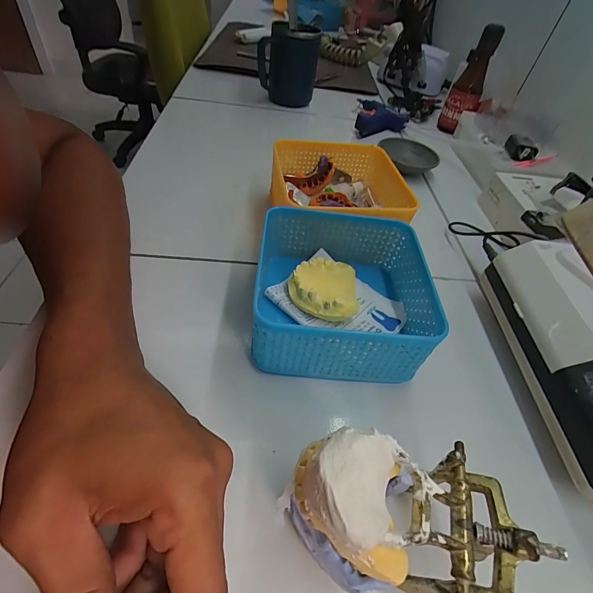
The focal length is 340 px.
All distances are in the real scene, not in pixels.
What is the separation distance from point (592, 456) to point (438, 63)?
2.639ft

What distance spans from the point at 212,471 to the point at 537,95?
0.759 m

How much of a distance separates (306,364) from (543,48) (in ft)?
2.161

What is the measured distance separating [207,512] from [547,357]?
0.245m

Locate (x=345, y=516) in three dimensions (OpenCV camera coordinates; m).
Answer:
(0.020, 0.088, 0.134)

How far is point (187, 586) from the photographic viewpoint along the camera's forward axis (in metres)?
0.133

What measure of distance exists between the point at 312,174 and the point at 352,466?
1.093 feet

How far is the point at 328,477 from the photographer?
141mm

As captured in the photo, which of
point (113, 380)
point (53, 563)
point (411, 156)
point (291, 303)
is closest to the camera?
point (53, 563)

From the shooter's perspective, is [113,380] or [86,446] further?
[113,380]

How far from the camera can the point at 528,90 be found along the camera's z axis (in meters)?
0.579

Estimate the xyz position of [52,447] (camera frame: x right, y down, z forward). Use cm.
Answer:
(-10.1, 6.3, 13.9)

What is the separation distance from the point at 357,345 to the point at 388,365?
35 millimetres

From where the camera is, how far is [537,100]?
585 millimetres

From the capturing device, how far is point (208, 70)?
0.621 meters

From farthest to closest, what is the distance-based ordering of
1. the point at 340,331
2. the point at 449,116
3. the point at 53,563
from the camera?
the point at 449,116 → the point at 340,331 → the point at 53,563

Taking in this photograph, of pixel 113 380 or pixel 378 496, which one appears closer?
pixel 378 496

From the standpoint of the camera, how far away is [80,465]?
0.136m

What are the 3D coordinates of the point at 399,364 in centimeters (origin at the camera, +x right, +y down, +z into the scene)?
(7.4, 4.8, 24.1)

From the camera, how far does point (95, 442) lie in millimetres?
140

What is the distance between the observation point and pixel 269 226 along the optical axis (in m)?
0.303

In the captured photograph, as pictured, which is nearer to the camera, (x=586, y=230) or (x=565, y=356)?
(x=586, y=230)

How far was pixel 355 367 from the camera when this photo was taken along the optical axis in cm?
24.5
